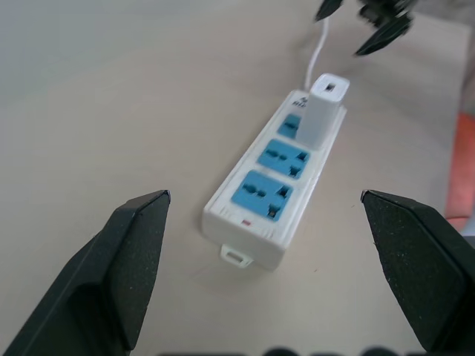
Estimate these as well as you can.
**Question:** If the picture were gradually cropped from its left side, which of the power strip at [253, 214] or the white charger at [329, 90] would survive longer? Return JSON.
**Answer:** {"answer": "the white charger"}

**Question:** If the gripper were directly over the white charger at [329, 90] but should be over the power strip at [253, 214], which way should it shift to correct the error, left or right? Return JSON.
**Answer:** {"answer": "left"}

